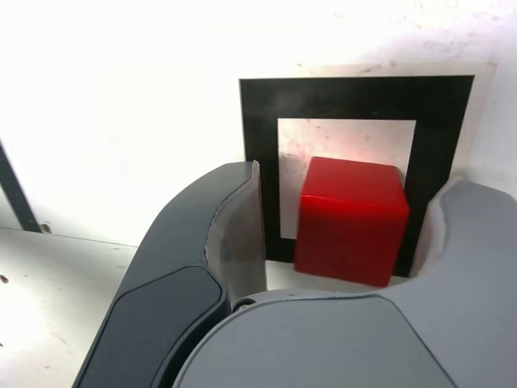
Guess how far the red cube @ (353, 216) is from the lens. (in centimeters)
12.1
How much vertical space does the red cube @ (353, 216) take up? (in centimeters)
4.1
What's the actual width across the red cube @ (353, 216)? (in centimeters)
4.0
